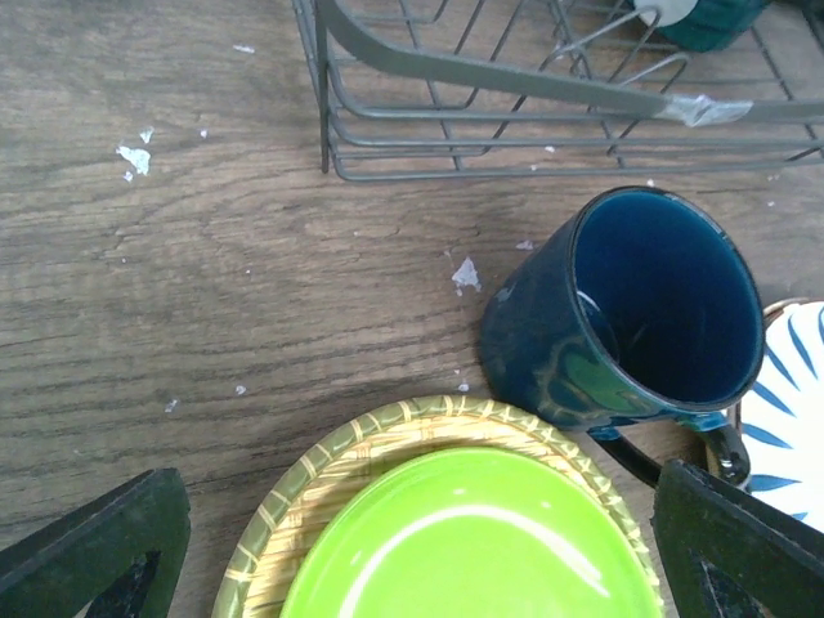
Which edge of the photo, left or right, is the dark blue mug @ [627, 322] farther from? Answer in JSON.
=> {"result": "left"}
In a horizontally flipped, selfie-style version of this photo, is the dark blue mug on the right or left? Answer in JSON.
=> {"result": "left"}
